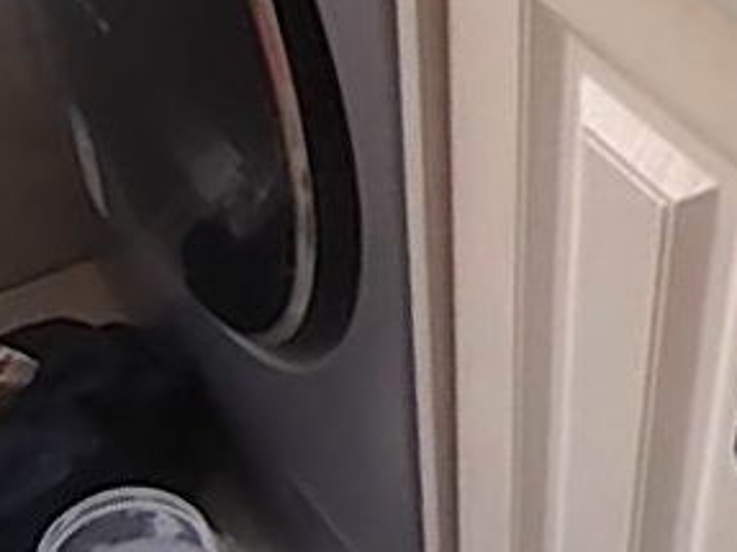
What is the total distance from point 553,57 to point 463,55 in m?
0.064

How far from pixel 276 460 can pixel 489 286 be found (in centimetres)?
42.7

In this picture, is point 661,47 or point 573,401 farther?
point 573,401

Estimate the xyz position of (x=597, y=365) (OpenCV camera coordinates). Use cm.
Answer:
(9.7, 3.8, 65.6)

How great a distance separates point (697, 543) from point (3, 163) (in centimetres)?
85.1

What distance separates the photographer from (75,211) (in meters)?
1.363

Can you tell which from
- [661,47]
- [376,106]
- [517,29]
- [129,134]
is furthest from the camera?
[129,134]

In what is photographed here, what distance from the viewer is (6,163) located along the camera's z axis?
4.345 feet

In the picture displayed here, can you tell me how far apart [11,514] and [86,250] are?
418mm

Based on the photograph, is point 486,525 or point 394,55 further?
point 486,525

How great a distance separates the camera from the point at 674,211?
554 millimetres

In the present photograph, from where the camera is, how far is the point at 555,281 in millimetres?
659

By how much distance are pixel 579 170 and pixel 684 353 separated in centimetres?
8.2

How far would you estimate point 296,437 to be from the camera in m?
1.096

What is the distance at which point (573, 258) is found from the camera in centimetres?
64.0

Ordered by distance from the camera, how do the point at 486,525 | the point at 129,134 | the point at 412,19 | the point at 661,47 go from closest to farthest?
1. the point at 661,47
2. the point at 412,19
3. the point at 486,525
4. the point at 129,134

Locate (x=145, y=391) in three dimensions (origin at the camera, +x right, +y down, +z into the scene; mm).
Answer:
(-165, 85, 1128)

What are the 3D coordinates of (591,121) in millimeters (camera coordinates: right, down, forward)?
(84, -58, 589)

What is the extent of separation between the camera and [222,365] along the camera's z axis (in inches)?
44.45

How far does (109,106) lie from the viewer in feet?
4.294

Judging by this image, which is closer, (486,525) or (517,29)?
(517,29)

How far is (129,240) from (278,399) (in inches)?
12.69

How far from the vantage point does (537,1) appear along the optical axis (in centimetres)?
58.7
